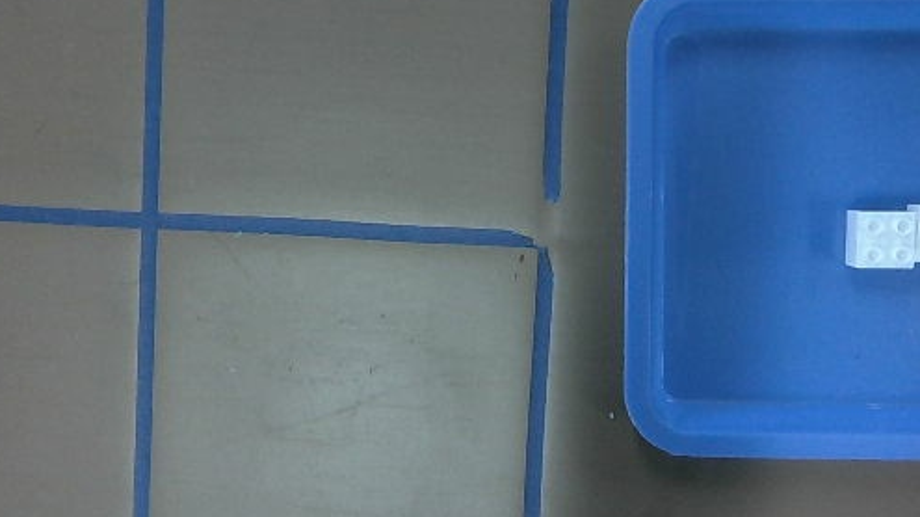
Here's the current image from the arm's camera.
Operator: Give me the width of the block located at 878,242, please.
Robot: Somewhere near 0.036 m.
Operator: Find the distance between the block located at 878,242 and the camera.
Robot: 0.482 m.
